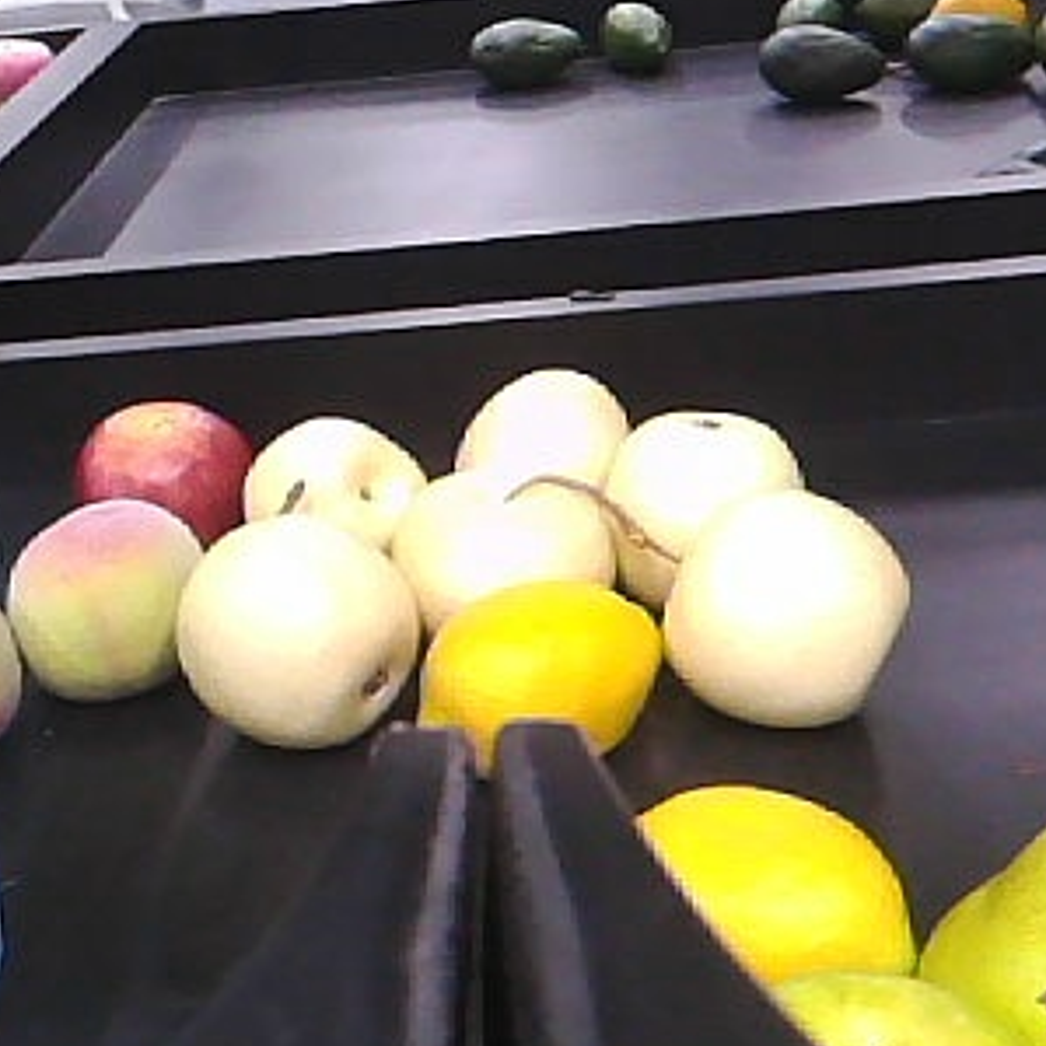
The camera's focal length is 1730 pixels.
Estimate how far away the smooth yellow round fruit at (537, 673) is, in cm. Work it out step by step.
True size: about 8.0 cm
Edges: (421, 673), (655, 673)
Size in pixels = 655 - 421 = 234 px
Distance from the camera = focal length * true size / size in pixels = 1730 * 8.0 / 234 = 59.1 cm
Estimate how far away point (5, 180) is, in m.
1.197
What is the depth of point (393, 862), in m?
0.095
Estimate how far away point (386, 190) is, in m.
1.267
